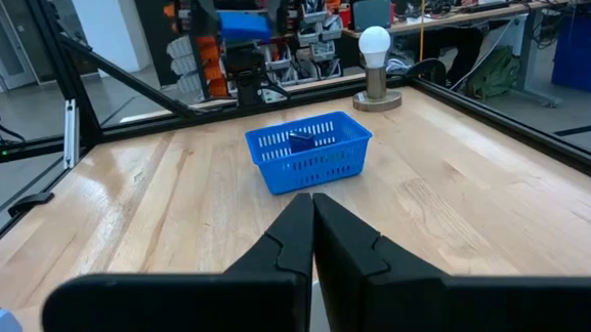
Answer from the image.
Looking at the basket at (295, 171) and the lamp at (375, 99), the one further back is the lamp.
